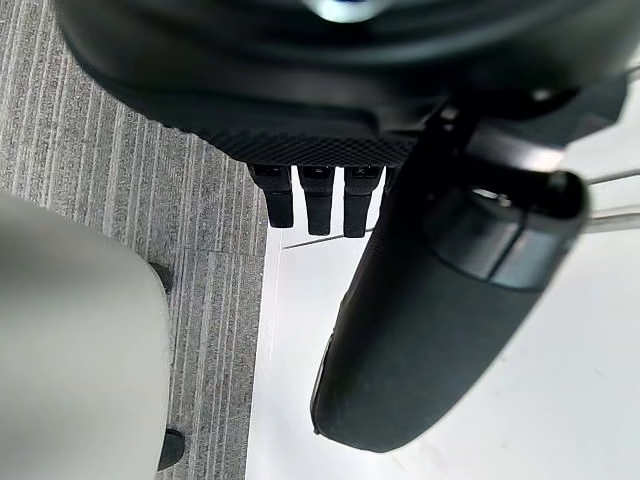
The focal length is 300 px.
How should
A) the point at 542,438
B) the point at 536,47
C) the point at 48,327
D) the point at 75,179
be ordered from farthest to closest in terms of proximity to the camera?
the point at 75,179 → the point at 542,438 → the point at 48,327 → the point at 536,47

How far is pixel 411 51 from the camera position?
4.0 centimetres

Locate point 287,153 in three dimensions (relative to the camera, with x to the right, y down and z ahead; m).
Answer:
(-0.012, -0.026, 0.079)

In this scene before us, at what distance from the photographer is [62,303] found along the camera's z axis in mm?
123

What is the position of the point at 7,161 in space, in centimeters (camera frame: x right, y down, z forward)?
(-52.1, -14.6, 46.4)

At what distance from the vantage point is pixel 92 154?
517 millimetres

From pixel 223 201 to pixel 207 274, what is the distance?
14.9cm

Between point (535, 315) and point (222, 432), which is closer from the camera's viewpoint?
point (535, 315)

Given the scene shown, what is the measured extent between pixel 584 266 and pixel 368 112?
0.515ft

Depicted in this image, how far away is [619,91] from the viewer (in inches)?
1.81

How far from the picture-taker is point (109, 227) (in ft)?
1.702

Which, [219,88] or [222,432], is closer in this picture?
[219,88]

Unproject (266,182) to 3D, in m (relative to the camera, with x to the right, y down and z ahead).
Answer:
(-0.028, -0.030, 0.125)

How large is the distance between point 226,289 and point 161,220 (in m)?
0.174

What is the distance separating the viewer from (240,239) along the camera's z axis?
2.014ft

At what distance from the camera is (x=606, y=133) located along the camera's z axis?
0.142 meters

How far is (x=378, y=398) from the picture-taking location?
0.063 m

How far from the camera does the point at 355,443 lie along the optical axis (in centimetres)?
7.9

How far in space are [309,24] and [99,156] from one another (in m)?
0.645

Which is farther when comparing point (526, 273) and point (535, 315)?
point (535, 315)

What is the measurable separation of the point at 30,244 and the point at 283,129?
0.140 meters

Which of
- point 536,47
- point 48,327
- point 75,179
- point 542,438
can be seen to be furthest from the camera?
point 75,179
